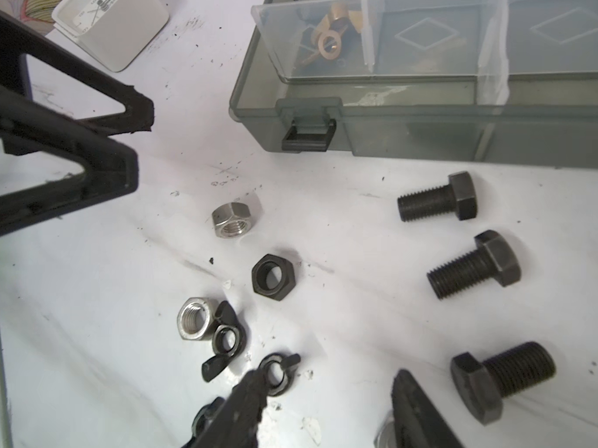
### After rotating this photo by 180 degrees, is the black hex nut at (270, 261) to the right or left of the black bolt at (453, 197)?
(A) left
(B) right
(B)

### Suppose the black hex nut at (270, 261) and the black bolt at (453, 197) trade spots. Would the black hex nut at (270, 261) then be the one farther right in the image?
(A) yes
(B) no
(A)

